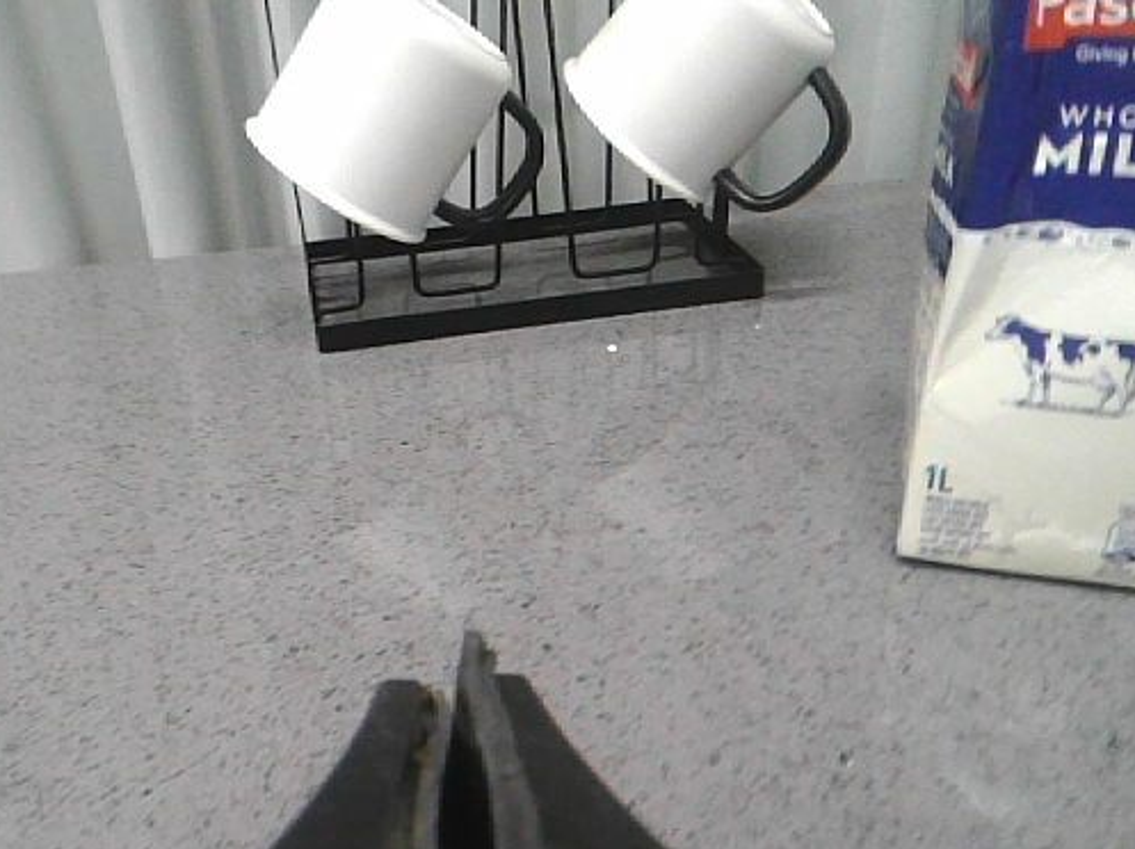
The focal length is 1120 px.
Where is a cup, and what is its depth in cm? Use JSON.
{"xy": [387, 92], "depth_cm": 46.3}
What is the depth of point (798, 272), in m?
0.60
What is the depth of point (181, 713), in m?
0.34
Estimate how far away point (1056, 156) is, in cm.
29.1
